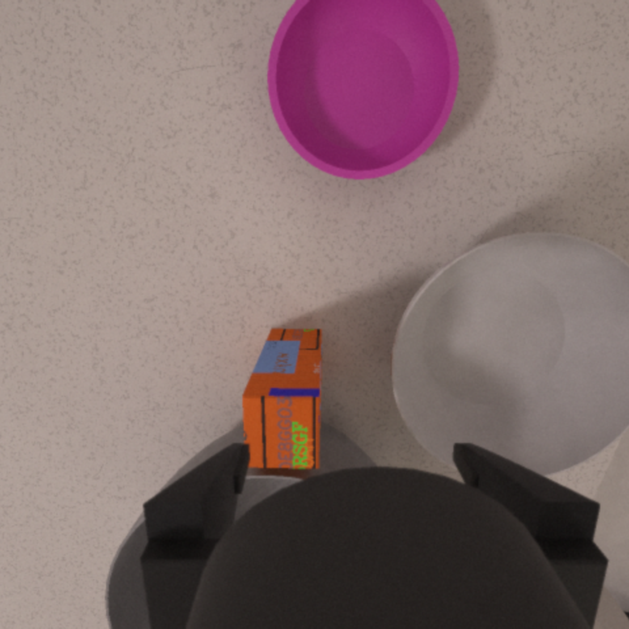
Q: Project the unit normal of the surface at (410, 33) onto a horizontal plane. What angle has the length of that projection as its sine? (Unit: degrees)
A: 48°
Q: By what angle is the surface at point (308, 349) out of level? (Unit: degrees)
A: 90°
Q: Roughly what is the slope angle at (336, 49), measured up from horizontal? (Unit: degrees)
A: 0°
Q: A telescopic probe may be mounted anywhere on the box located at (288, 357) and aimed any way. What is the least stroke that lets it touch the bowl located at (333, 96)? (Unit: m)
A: 0.10 m
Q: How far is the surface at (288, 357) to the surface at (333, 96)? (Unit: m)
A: 0.15 m
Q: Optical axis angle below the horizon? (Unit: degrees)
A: 75°
